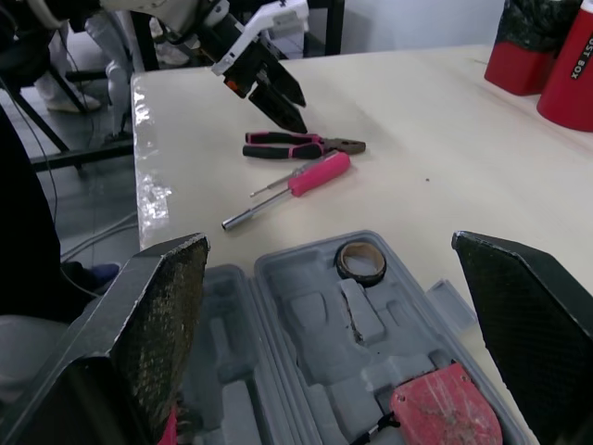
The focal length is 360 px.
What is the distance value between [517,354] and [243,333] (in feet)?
0.697

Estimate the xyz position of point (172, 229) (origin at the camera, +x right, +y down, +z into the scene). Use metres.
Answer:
(-0.123, 0.006, 0.358)

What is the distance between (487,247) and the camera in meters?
0.085

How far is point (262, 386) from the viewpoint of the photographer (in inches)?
9.13

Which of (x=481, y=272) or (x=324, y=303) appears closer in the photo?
(x=481, y=272)

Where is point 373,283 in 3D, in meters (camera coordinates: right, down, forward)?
(0.063, 0.049, 0.299)

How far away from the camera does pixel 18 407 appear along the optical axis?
0.161ft

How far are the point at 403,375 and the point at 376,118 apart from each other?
0.411m

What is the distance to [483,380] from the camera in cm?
23.9

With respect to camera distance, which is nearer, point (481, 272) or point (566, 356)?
point (566, 356)

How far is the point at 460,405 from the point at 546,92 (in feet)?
1.809

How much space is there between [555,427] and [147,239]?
0.341 m

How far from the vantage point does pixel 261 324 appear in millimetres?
264

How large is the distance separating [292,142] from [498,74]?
44.7 centimetres

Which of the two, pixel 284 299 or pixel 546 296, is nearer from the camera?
pixel 546 296

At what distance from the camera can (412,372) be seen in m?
0.241

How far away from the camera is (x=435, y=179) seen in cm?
43.8

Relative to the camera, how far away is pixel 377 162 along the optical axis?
1.514ft

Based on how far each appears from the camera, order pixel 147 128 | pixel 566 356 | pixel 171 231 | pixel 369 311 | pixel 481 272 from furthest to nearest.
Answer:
1. pixel 147 128
2. pixel 171 231
3. pixel 369 311
4. pixel 481 272
5. pixel 566 356

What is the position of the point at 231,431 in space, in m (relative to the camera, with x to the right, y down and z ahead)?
(-0.039, 0.123, 0.213)

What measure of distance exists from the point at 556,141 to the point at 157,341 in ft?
2.067

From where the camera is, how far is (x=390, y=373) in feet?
0.794

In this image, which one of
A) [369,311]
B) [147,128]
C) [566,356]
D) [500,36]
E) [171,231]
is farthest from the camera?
[500,36]
